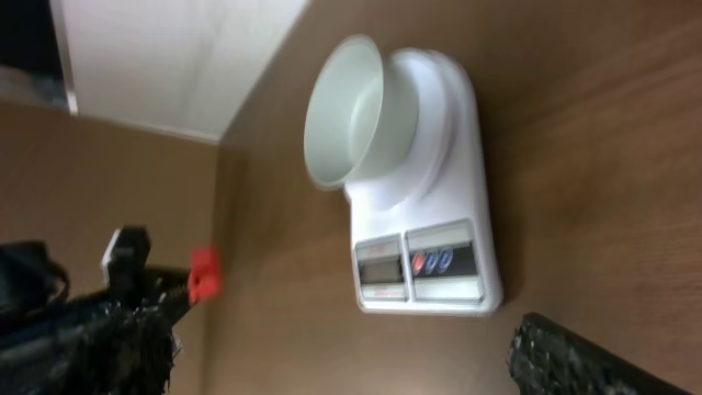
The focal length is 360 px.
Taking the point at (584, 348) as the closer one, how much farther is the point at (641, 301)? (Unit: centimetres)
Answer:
10.5
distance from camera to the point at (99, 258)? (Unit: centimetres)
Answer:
85.5
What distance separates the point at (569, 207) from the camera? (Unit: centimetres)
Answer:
21.0
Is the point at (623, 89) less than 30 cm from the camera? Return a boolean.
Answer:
True
